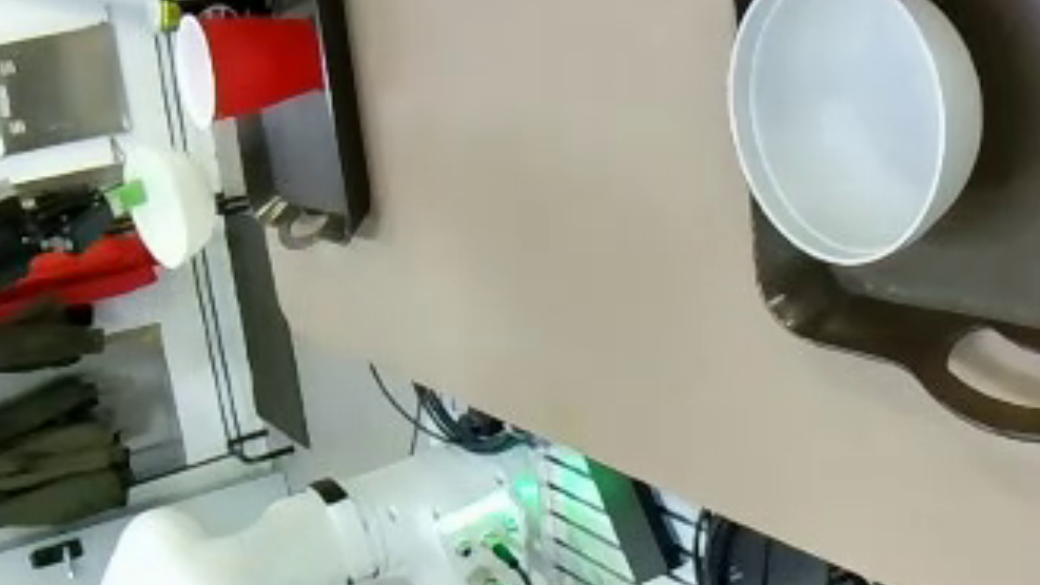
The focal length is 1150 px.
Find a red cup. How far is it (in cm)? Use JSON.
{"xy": [244, 67], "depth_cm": 90.6}
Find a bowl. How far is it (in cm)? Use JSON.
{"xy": [848, 83], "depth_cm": 45.1}
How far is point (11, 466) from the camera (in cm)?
392.6
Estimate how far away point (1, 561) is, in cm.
416.2
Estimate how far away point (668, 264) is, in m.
0.614
